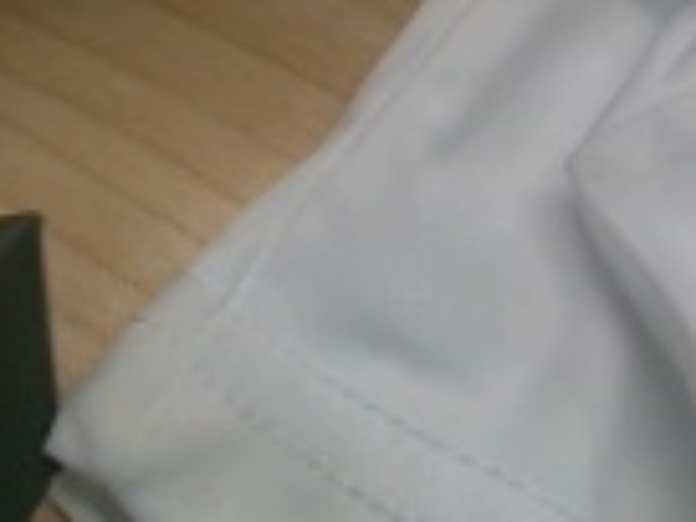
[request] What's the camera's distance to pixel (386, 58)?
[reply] 4.9 in
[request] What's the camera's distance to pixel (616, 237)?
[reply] 4.3 in
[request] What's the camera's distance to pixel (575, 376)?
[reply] 4.2 in
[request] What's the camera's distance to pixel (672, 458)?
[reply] 4.0 in
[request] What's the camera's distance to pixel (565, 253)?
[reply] 4.4 in
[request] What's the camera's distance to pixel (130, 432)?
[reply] 4.2 in
